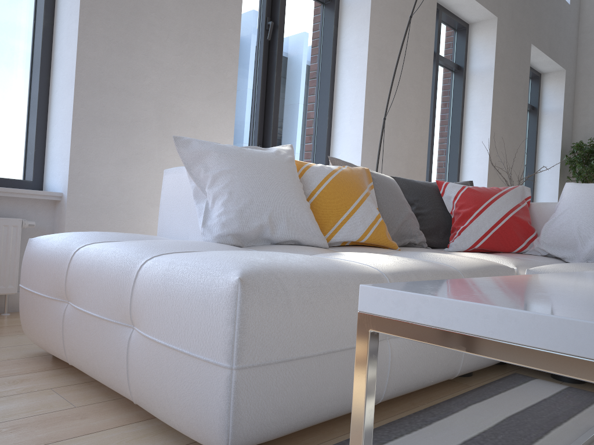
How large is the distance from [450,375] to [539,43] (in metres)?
6.42

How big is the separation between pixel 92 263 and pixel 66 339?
278 mm

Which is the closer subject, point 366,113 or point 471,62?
point 366,113

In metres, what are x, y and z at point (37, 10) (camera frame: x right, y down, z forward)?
(-1.42, -1.16, 2.82)

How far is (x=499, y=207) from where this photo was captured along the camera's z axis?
8.71 feet

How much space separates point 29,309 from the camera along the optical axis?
1.74 m

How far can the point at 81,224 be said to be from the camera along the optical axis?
259 centimetres

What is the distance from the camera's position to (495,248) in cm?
260

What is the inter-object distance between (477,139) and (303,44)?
2.63 m

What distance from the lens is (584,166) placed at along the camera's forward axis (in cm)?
694

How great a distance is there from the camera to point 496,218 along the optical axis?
103 inches

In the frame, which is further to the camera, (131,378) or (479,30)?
(479,30)

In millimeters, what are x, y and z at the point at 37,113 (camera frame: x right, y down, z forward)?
(-1383, -580, 2741)

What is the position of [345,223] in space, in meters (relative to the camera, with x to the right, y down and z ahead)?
(0.20, 0.01, 2.13)

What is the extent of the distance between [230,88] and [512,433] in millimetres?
2532

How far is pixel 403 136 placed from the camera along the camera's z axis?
15.0 feet

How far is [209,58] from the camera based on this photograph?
10.2 ft

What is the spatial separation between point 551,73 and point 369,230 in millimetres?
6791

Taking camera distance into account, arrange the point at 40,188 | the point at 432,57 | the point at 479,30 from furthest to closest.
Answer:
the point at 479,30 > the point at 432,57 > the point at 40,188

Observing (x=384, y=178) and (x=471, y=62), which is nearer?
(x=384, y=178)

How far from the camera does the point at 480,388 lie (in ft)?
5.61

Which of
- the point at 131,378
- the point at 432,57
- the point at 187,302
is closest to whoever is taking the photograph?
the point at 187,302

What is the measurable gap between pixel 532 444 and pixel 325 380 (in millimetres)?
556
